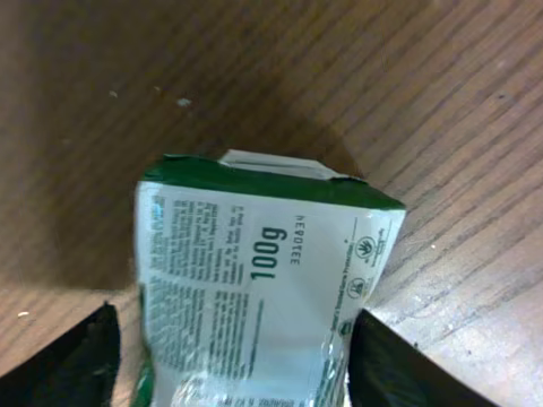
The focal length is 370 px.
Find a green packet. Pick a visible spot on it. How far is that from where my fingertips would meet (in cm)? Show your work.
Where the fingertips would meet: at (231, 336), depth ≈ 9.5 cm
Green packet: at (266, 231), depth ≈ 6.9 cm
Ahead = object depth − fingertip depth = 6.9 − 9.5 = -2.6 cm
Right of the fingertips ≈ 0.7 cm
Down from the fingertips ≈ -2.9 cm
Distance = √(ahead² + right² + down²) = √((-2.6)² + 0.7² + (-2.9)²) = 4.0 cm
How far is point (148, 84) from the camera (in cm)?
9.4
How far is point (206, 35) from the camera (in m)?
0.090
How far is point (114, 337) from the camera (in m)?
0.091
